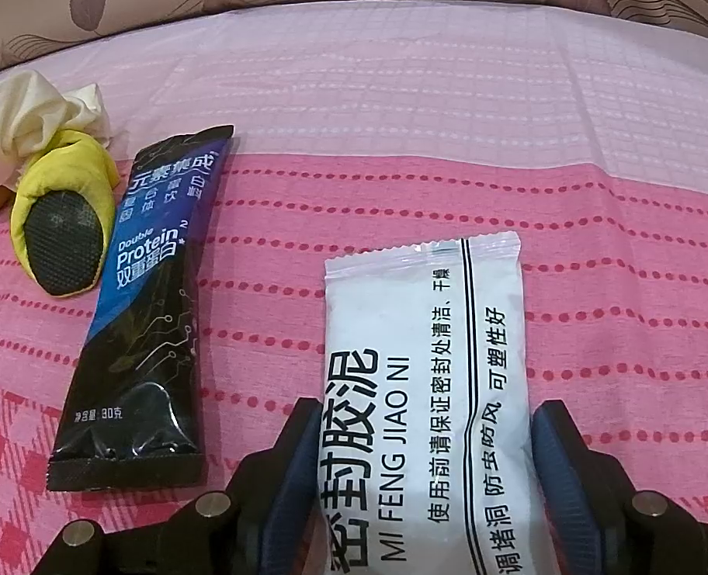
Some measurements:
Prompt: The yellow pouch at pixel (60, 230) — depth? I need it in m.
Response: 0.165 m

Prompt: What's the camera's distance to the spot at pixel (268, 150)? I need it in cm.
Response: 20.4 cm

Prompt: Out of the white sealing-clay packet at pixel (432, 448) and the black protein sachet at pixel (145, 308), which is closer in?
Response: the white sealing-clay packet

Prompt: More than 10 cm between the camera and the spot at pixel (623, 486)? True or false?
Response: false

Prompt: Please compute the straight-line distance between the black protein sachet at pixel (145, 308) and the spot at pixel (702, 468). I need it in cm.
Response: 16.5 cm

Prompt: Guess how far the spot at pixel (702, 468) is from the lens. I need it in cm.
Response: 9.5 cm

